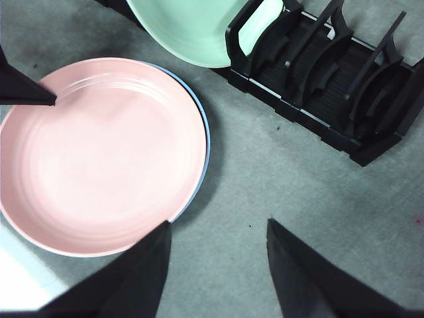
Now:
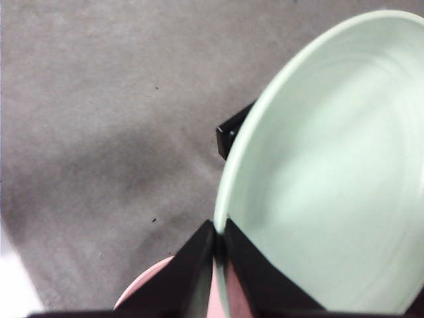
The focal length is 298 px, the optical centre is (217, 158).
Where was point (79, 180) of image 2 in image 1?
out of view
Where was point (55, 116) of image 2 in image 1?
out of view
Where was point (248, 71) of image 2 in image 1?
out of view
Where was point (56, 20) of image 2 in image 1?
out of view
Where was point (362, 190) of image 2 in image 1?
out of view
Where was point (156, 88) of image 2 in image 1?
out of view
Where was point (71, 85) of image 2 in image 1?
out of view
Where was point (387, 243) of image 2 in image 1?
out of view
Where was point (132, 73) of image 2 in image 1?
out of view
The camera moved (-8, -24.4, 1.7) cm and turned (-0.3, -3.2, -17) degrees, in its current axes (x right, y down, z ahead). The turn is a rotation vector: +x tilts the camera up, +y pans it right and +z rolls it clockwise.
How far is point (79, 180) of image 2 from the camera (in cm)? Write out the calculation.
Same point in image 1: out of view, so can't triangulate
Estimated depth ≈ 37.5 cm
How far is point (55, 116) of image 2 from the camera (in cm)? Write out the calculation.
Same point in image 1: out of view, so can't triangulate
Estimated depth ≈ 40.1 cm
